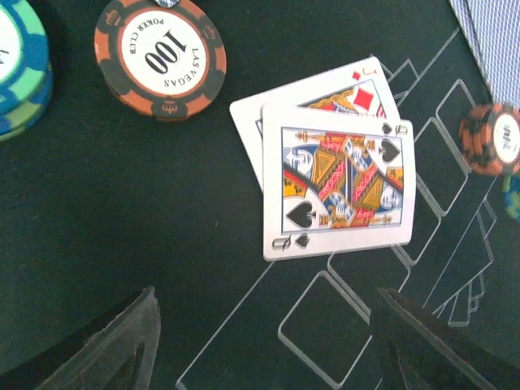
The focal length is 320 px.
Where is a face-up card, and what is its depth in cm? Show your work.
Position in the image: (340, 171)
Opposite edges: (339, 115), (339, 251)
Apparent size = 251 − 115 = 136 px
Real size ≈ 6.1 cm
Depth = focal length × real size ÷ apparent size = 320 × 6.1 ÷ 136 = 14.4 cm
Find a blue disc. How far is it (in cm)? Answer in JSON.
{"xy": [24, 45], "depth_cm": 8.5}
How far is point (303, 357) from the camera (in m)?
0.133
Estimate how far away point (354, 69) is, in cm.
14.7
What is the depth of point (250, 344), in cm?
12.3
